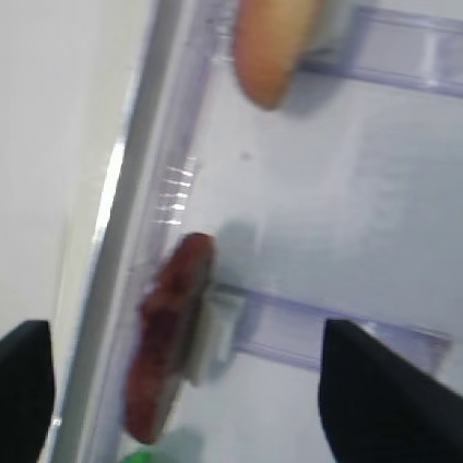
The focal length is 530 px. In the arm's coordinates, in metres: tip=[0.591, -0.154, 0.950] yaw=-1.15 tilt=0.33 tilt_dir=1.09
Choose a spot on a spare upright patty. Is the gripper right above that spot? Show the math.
Spare upright patty: at (168, 340)
Spot straight below the gripper: (248, 257)
Error right in the image: about -0.022 m
Error up in the image: about -0.019 m
Image right, in the arm's axes = (cos(yaw), sin(yaw)) = (cos(-1.15), sin(-1.15)) = (0.408, -0.913)
Image up, in the arm's axes = (-sin(yaw), cos(yaw)) = (0.913, 0.408)
Move = error right * image right + error up * image up = -0.022 * (0.408, -0.913) + (-0.019) * (0.913, 0.408) = (-0.026, 0.012) m
Target = tip + move = (0.591, -0.154) + (-0.026, 0.012) = (0.565, -0.142) m
Distance to move = sqrt((-0.026)^2 + 0.012^2) = 0.029 m
Lined up (within 0.02 m)? 0.029 >= 0.02, so no
